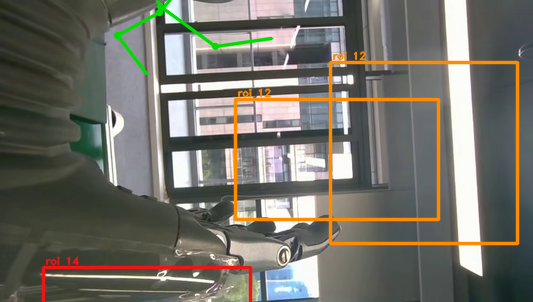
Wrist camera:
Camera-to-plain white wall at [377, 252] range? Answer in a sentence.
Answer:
Its depth is about 199 cm.
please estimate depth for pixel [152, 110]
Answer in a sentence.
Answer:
It's about 198 cm away.
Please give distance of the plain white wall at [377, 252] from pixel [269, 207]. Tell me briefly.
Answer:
Roughly 87 cm.
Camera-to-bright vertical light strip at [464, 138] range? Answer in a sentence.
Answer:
I'd say 124 cm.
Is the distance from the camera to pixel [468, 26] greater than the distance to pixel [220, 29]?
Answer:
No
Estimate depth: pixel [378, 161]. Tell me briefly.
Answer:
Roughly 206 cm from the viewpoint.
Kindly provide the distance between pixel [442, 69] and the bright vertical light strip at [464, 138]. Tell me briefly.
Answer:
About 89 cm, straight-line.
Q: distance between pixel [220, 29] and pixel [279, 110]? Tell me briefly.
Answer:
~81 cm
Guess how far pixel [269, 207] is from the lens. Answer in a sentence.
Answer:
I'd say 214 cm.
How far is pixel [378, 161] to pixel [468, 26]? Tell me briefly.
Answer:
Roughly 107 cm.
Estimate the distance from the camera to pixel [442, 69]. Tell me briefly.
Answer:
189 cm or so.
